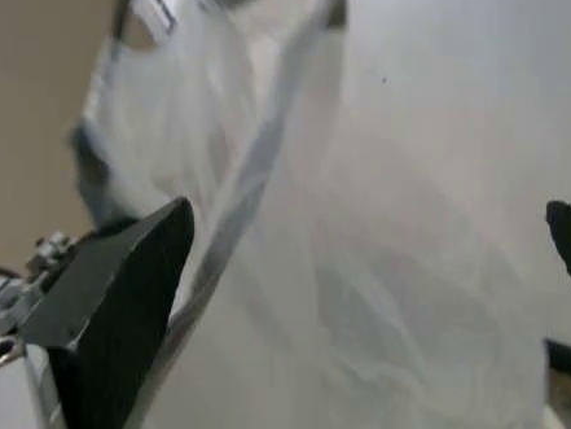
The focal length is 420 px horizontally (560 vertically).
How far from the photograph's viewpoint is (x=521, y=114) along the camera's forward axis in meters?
0.427

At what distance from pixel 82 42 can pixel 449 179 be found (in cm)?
218.1

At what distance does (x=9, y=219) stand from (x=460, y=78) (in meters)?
2.176

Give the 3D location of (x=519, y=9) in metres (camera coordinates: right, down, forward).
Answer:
(0.216, -0.142, 0.365)

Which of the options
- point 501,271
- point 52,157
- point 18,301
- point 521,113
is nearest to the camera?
point 18,301

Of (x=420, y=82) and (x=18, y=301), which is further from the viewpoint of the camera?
(x=420, y=82)

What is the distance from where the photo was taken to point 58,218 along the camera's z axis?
7.063ft

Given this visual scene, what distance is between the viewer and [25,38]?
83.03 inches

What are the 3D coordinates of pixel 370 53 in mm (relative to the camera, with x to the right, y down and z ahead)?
(115, -161, 552)

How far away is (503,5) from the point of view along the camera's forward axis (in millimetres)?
376

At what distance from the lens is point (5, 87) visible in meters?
2.060

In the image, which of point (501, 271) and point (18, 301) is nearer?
point (18, 301)

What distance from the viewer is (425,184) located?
0.625 m

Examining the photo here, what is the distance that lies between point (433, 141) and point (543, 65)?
18.8 centimetres

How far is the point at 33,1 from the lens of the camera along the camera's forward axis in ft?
7.014

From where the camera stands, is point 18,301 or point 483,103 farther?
point 483,103

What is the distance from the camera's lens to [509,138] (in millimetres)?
455

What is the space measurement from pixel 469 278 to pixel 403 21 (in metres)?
0.362

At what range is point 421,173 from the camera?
616 millimetres

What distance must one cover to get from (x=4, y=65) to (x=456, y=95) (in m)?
2.229

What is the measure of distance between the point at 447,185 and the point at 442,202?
1.54 inches

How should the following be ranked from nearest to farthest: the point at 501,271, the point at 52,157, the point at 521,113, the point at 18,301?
the point at 18,301 → the point at 521,113 → the point at 501,271 → the point at 52,157

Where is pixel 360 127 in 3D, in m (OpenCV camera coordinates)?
(0.122, -0.105, 0.671)
